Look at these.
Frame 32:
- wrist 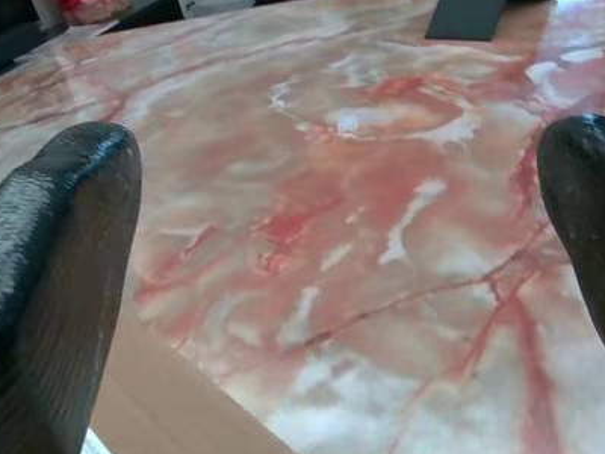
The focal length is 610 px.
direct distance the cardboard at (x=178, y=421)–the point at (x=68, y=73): 657 millimetres
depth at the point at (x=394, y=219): 329 millimetres
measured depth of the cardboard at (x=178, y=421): 245 millimetres
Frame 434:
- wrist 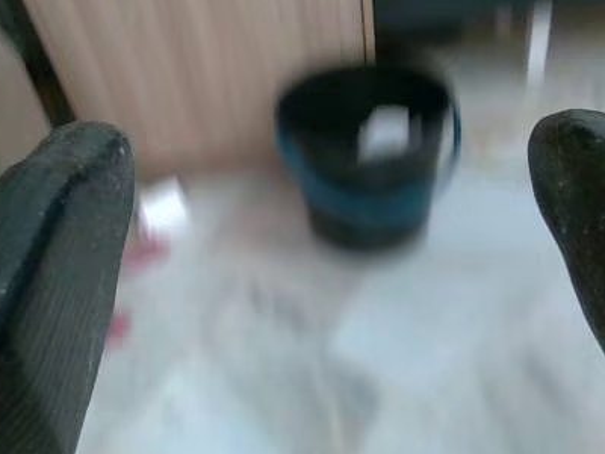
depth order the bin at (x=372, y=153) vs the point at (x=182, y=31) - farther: the point at (x=182, y=31)
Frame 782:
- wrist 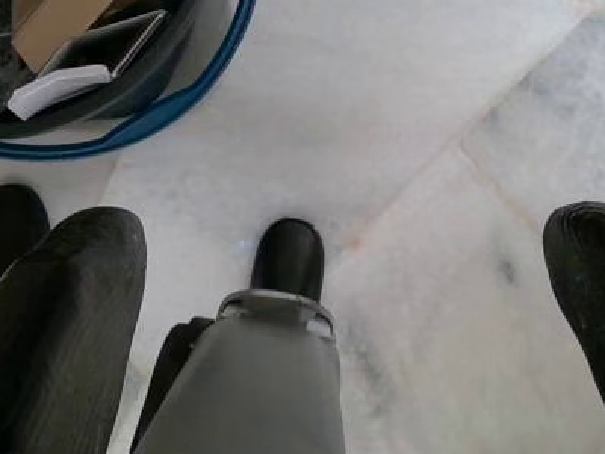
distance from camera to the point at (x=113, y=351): 85 millimetres
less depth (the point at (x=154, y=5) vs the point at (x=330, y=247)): the point at (x=154, y=5)
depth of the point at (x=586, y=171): 653 millimetres
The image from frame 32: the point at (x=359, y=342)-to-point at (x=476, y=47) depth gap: 250 millimetres
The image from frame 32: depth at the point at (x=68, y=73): 780 millimetres
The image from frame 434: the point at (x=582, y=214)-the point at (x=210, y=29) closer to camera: the point at (x=582, y=214)
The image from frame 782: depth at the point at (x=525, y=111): 644 millimetres
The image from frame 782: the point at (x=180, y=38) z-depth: 372 millimetres
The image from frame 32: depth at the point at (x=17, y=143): 588 millimetres
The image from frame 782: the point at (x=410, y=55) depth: 633 millimetres
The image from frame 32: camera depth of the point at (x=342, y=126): 442 millimetres
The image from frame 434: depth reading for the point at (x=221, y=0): 1018 millimetres
